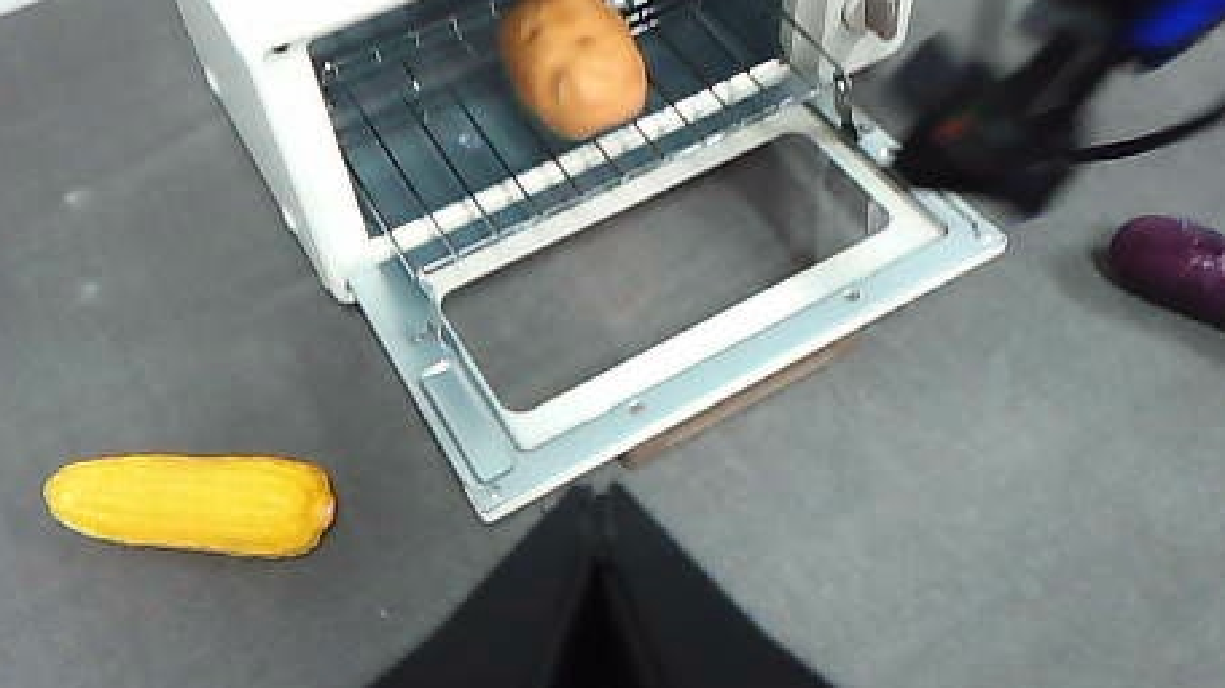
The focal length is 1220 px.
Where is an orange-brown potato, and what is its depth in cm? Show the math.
Location: (570, 55)
Opposite edges: (517, 89), (630, 33)
Apparent span = sqrt((630 - 517)**2 + (89 - 33)**2) = 126 px
True span ~ 6.6 cm
Depth = focal length * true span / apparent span = 1220 * 6.6 / 126 = 63.9 cm
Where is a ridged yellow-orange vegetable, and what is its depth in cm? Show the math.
Location: (267, 506)
Opposite edges: (46, 501), (334, 509)
Apparent span = sqrt((334 - 46)**2 + (509 - 501)**2) = 288 px
True span ~ 13.5 cm
Depth = focal length * true span / apparent span = 1220 * 13.5 / 288 = 57.2 cm
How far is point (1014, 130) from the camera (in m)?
0.445
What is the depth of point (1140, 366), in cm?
60.9
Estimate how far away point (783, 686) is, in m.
0.086
